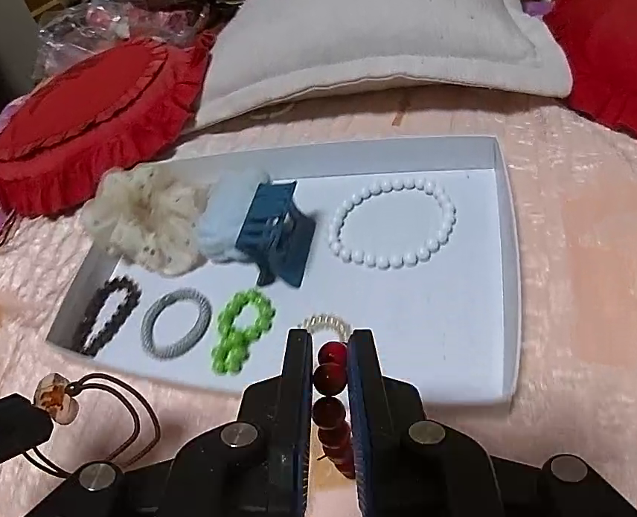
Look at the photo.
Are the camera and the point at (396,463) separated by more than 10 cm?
No
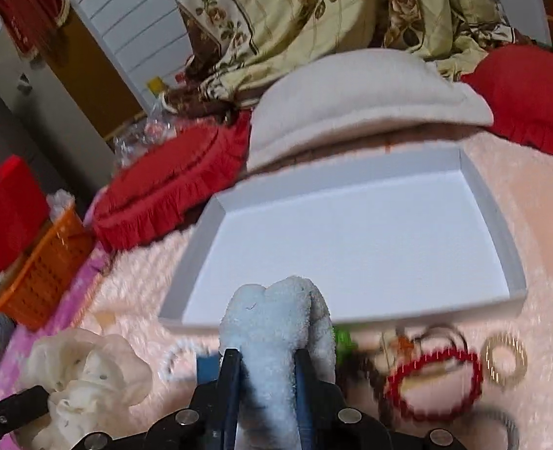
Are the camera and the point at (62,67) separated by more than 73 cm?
Yes
